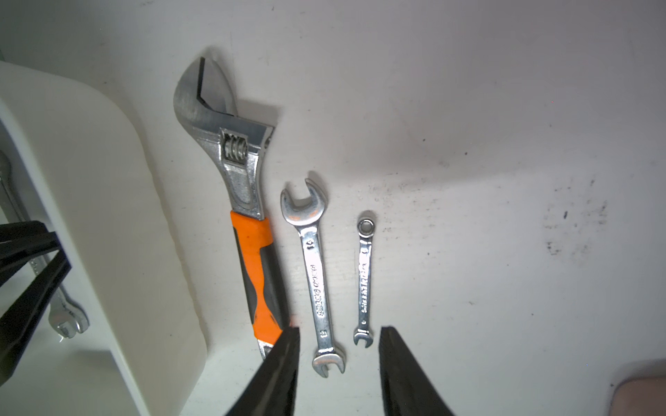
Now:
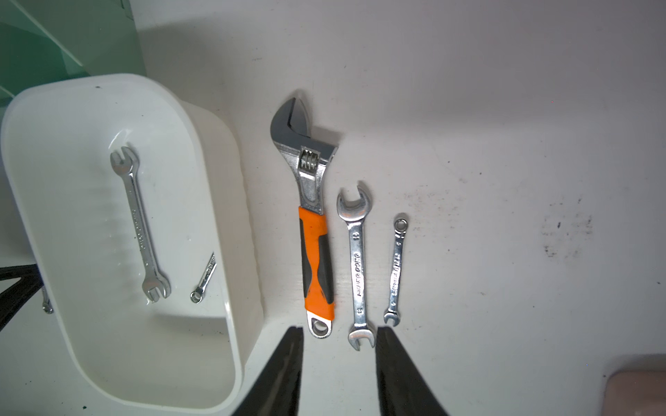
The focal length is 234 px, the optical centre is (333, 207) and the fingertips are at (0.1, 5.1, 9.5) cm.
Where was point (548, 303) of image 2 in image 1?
[549, 309]
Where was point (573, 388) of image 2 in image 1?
[575, 400]
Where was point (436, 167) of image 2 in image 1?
[409, 148]
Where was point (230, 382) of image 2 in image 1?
out of view
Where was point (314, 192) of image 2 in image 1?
[248, 191]
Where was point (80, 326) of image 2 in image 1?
out of view
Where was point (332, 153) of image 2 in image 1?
[265, 136]
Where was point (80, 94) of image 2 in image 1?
out of view
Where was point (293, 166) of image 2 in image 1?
[216, 157]
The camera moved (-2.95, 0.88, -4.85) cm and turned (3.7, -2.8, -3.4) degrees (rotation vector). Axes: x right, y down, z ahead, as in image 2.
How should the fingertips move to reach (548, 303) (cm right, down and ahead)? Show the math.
Same point in image 1: (549, 309)
Lens distortion: small
Corrected for the turn = (549, 309) rotated by (-3.7, 2.8, 3.4) degrees = (572, 347)
Disparity in y = 347 - 303 = 44 px
Pixels from centre = 347 - 207 = 140 px
Depth = (focal length * move down - pixels from centre * move ahead) / disparity = (234 * 0.88 - 140 * (-4.85)) / 44 = (205.92 - (-679)) / 44 = 884.92 / 44 = 20.1 cm
Right of the camera ≈ 18.6 cm
Down from the camera ≈ 7.8 cm
From the fingertips = (right, down, depth) - fingertips = (18.6, 7.8, 20.1) - (0.1, 5.1, 9.5) = (18.5, 2.7, 10.6) cm
Between the fingers? no
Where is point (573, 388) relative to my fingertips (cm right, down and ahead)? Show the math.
Same point in image 1: (575, 400)
Lens distortion: small
Corrected for the turn = (575, 400) rotated by (-3.7, 2.8, 3.4) degrees = (603, 455)
Disparity in y = 455 - 388 = 67 px
Pixels from centre = 455 - 207 = 248 px
Depth = (focal length * move down - pixels from centre * move ahead) / disparity = (234 * 0.88 - 248 * (-4.85)) / 67 = (205.92 - (-1202.8)) / 67 = 1408.72 / 67 = 21.0 cm
Right of the camera ≈ 21.7 cm
Down from the camera ≈ 15.3 cm
From the fingertips = (right, down, depth) - fingertips = (21.7, 15.3, 21.0) - (0.1, 5.1, 9.5) = (21.6, 10.2, 11.5) cm
Between the fingers? no
